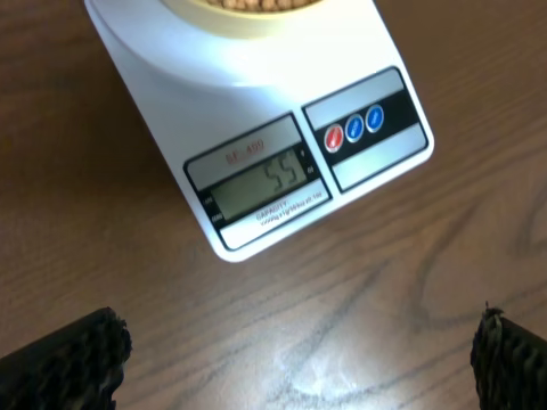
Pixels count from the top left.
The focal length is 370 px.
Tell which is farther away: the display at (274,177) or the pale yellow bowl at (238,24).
The farther one is the display.
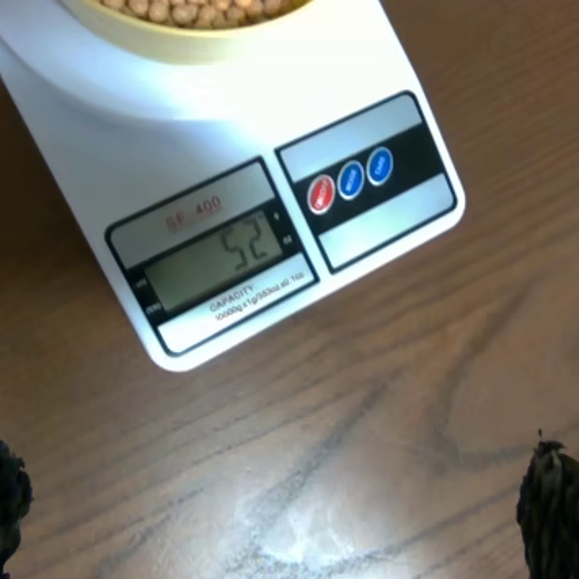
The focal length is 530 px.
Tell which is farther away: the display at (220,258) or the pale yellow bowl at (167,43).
The farther one is the display.
